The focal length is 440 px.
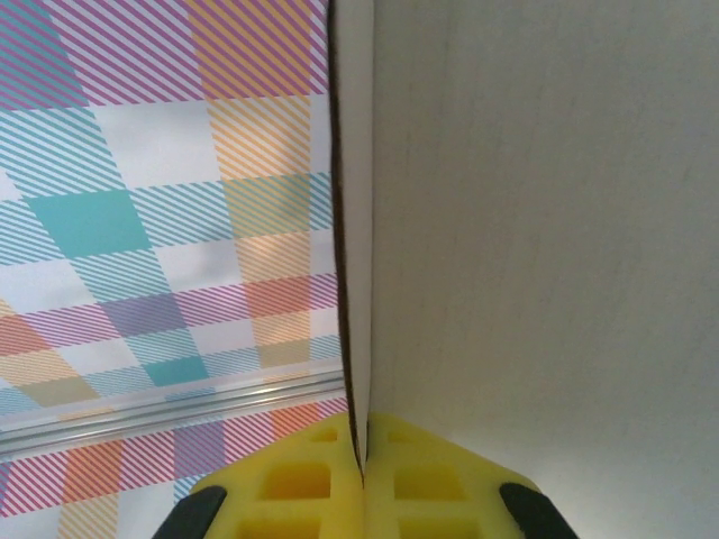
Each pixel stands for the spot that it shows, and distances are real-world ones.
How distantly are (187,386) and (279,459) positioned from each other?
2.553 feet

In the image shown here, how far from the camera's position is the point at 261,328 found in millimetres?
673

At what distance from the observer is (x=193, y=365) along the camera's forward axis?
28.38 inches

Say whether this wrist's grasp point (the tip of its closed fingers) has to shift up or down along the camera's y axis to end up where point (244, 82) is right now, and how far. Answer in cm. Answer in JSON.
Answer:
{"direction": "up", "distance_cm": 19.0}

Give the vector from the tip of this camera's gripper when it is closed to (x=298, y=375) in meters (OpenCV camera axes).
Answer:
(-0.108, 0.164, 0.745)

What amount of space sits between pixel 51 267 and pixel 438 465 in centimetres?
53.4

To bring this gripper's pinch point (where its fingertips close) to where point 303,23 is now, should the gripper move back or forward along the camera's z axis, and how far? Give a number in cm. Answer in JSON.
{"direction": "forward", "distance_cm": 24.0}

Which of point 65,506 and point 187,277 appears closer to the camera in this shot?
point 187,277

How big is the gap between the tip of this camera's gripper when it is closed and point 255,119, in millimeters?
354

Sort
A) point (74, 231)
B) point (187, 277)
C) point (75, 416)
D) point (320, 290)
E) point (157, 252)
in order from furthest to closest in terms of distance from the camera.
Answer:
point (75, 416)
point (320, 290)
point (187, 277)
point (157, 252)
point (74, 231)

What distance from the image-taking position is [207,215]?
46.7 centimetres

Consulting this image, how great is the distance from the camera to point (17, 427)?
750 millimetres

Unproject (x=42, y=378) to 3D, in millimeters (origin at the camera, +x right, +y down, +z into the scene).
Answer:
(-463, 160, 648)

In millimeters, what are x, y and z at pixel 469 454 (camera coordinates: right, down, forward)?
(19, 30, 72)

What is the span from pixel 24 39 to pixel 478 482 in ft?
1.288

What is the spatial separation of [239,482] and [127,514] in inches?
32.49

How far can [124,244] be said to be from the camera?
1.555 ft

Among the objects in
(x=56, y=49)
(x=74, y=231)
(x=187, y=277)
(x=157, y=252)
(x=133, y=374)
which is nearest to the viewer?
(x=56, y=49)

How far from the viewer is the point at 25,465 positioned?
74.7 cm

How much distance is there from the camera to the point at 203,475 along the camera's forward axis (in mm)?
759

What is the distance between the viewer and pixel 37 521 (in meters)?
0.700

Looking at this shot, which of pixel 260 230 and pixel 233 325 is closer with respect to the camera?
pixel 260 230

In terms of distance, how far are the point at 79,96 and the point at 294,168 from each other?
18.9 cm

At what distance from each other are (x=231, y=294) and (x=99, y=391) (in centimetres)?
32.8

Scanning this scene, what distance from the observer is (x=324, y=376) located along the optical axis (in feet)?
2.815

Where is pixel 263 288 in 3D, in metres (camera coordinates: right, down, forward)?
(-0.122, 0.023, 0.591)

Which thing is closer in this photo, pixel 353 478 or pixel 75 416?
pixel 353 478
